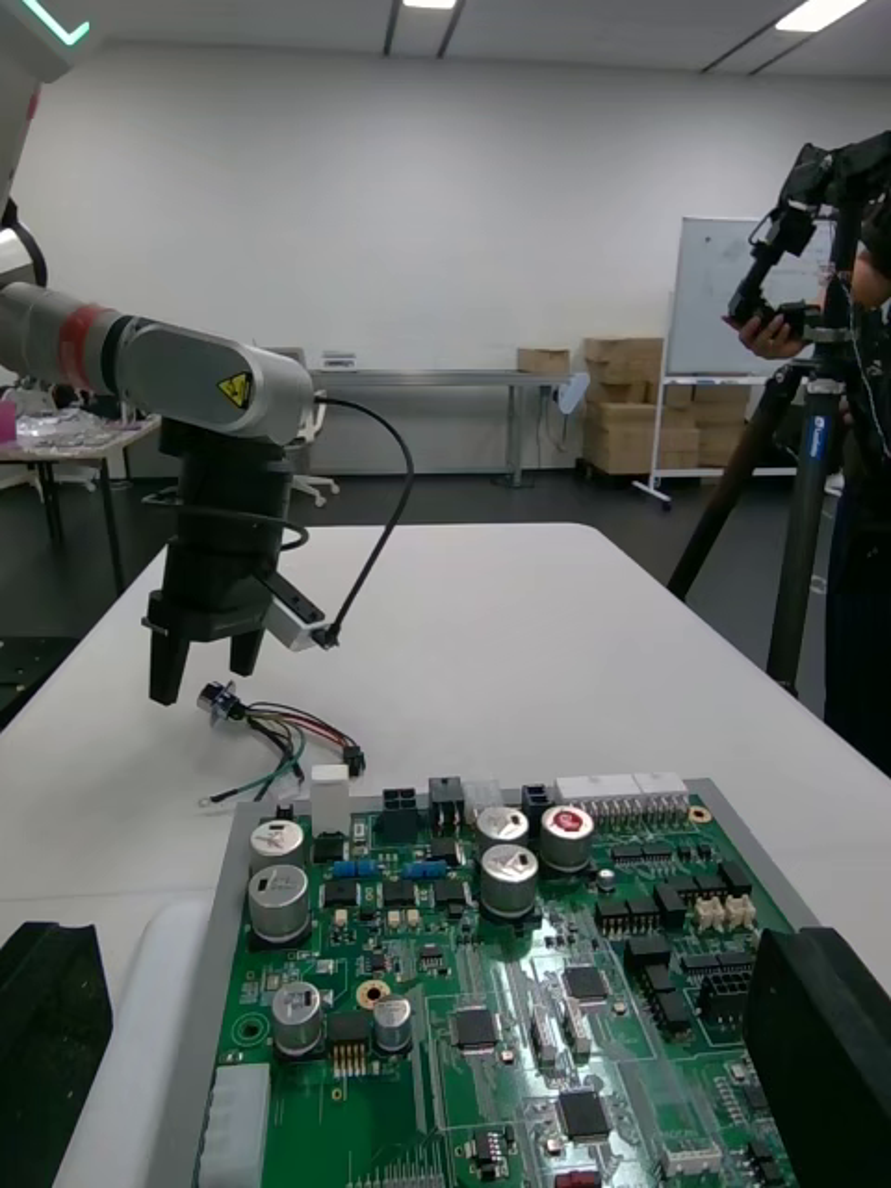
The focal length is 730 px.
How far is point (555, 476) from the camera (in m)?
5.519
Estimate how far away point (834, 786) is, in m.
0.553
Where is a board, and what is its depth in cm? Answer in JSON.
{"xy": [658, 1103], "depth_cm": 17.5}
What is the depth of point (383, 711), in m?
0.656
